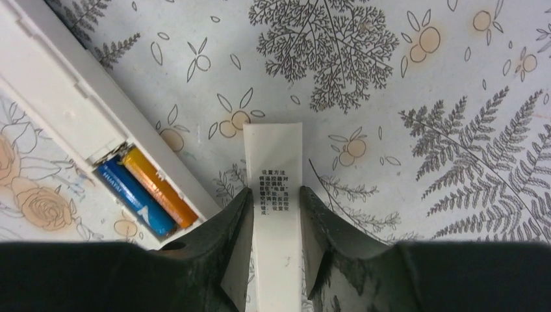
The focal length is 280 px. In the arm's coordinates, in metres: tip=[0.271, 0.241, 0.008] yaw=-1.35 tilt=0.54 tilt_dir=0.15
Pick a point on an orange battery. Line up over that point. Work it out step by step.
Orange battery: at (134, 160)
Going straight down, the gripper lands at: (276, 192)
Gap right in the image ~ -0.062 m
Gap up in the image ~ 0.027 m
Image right, in the arm's axes = (cos(yaw), sin(yaw)) = (cos(-1.35), sin(-1.35)) = (0.219, -0.976)
Image up, in the arm's axes = (-sin(yaw), cos(yaw)) = (0.976, 0.219)
Move = gap right * image right + gap up * image up = -0.062 * (0.219, -0.976) + 0.027 * (0.976, 0.219) = (0.013, 0.066) m
Goal = tip + move = (0.271, 0.241) + (0.013, 0.066) = (0.284, 0.307) m
Distance to move = sqrt(0.013**2 + 0.066**2) = 0.067 m
Lined up to begin with (within 0.02 m)? 0.067 >= 0.02, so no
